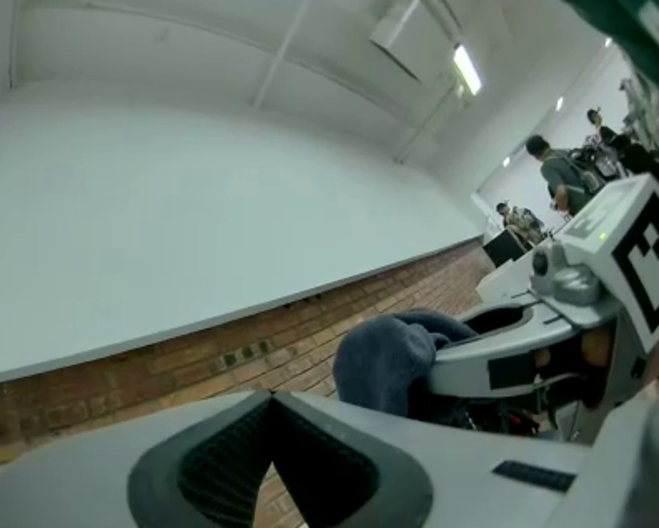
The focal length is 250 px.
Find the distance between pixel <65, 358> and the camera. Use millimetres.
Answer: 373 mm
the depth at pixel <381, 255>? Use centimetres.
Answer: 145.0 cm
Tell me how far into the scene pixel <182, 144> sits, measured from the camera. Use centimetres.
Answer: 109.3 cm
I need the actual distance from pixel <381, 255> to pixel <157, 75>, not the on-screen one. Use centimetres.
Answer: 193.2 cm
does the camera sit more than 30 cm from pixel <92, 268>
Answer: yes
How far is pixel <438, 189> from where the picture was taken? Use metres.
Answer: 3.247 m
